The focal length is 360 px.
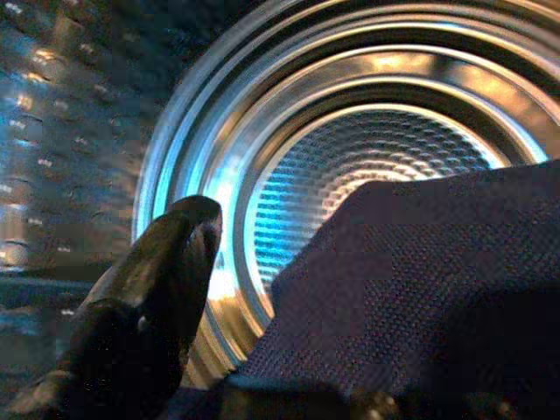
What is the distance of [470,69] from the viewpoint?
1.150ft

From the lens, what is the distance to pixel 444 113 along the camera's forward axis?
390 millimetres

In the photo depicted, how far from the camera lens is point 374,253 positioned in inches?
2.92

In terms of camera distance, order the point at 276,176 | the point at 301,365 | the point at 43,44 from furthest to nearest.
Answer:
the point at 276,176 > the point at 43,44 > the point at 301,365

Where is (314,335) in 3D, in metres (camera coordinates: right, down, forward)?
(0.007, 0.025, 0.069)

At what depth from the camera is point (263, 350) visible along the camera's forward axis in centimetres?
7.2

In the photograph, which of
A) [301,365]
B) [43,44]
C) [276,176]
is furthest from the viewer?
[276,176]

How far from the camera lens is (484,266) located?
0.215 ft

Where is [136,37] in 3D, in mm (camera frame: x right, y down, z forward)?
(-160, -189, 391)

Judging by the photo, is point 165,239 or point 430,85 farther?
point 430,85

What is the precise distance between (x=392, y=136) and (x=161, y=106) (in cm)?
29.1

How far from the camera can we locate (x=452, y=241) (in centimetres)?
7.0

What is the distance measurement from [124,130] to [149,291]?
41.7 centimetres

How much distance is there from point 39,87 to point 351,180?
1.169 feet

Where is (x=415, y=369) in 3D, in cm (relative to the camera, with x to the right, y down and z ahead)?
(2.4, 2.9, 6.3)

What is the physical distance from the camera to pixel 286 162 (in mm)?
475

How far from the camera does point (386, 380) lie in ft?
0.21

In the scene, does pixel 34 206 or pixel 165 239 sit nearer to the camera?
pixel 165 239

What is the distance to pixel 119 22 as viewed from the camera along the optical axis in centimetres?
37.1

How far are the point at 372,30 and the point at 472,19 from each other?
3.83 inches

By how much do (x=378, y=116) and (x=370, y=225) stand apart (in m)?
0.38

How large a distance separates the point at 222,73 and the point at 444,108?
261 mm
